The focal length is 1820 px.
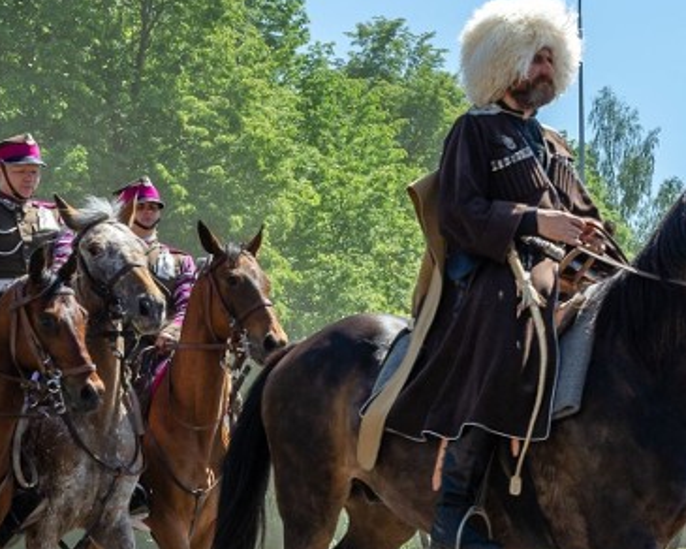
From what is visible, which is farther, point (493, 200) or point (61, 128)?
point (61, 128)

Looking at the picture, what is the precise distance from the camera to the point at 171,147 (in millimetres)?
39686

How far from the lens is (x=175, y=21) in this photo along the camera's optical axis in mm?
40638

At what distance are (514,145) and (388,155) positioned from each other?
4575 centimetres

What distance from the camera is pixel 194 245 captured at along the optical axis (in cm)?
3942

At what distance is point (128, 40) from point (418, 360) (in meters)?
33.4

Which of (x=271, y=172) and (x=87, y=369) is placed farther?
(x=271, y=172)

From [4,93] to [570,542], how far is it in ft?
108

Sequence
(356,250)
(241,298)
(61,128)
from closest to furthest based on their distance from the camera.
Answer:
(241,298)
(61,128)
(356,250)

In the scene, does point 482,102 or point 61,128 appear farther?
point 61,128

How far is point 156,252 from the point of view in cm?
1181

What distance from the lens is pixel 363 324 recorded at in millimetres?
8515

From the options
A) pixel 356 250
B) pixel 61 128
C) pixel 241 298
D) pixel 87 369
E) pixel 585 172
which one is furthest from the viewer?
pixel 585 172

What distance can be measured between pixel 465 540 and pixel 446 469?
310 millimetres

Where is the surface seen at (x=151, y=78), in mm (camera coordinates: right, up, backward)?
(-4213, 4317, -39872)

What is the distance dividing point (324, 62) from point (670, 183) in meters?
18.8

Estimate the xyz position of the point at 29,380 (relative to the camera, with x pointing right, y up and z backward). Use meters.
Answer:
(-1.65, -0.56, -9.56)

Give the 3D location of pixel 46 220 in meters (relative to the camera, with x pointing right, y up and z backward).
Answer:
(-1.80, 0.32, -10.98)

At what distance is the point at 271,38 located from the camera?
163 ft

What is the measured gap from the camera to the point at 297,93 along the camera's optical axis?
49318 mm

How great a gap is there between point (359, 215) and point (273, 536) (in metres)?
11.2

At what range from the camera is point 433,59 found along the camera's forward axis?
226ft

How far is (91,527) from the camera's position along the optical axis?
10433 millimetres
